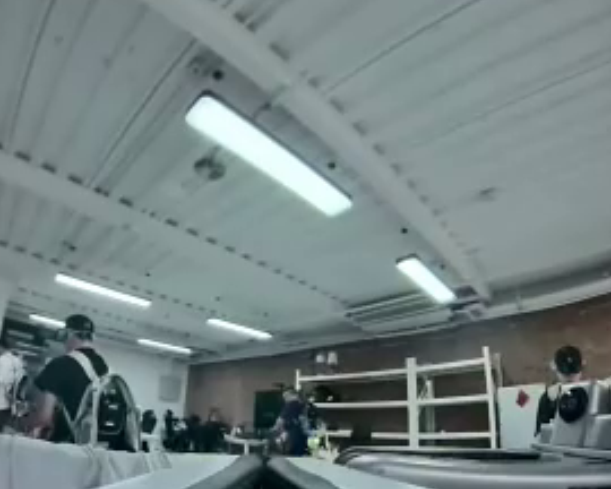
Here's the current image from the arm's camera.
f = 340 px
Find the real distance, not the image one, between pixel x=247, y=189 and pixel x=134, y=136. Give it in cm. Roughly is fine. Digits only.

96

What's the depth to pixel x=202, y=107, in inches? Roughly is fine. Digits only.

63

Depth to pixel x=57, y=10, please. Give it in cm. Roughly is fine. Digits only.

134

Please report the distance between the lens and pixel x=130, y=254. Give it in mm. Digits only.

3654

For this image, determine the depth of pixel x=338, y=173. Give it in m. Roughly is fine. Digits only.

2.58

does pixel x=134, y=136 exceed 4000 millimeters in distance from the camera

no

